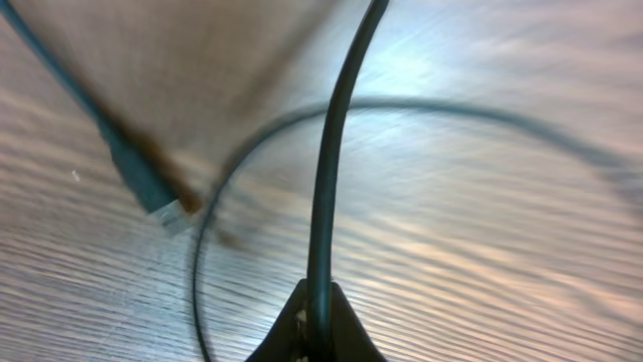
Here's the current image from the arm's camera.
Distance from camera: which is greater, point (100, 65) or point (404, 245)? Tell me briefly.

Point (404, 245), by depth.

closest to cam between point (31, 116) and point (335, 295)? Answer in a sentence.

The closer one is point (335, 295).

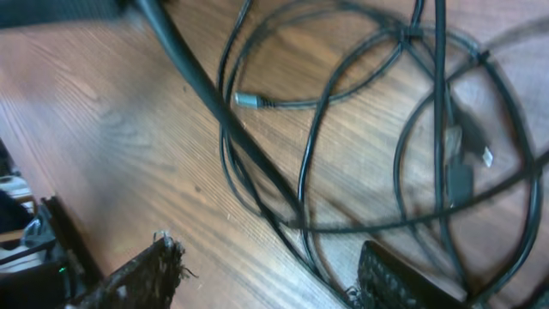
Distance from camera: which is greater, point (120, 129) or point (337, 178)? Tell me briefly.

Point (120, 129), by depth.

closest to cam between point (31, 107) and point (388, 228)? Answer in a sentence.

The closer one is point (388, 228).

